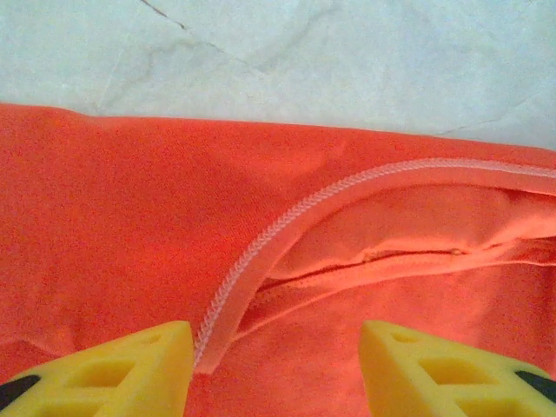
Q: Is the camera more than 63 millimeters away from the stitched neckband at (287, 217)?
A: Yes
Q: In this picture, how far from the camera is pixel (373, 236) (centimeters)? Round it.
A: 14
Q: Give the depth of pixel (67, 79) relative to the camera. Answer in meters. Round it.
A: 0.11
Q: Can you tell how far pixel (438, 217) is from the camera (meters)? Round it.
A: 0.14
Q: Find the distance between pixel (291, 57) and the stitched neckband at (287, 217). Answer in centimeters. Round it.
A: 6
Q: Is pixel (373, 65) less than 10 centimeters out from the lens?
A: No
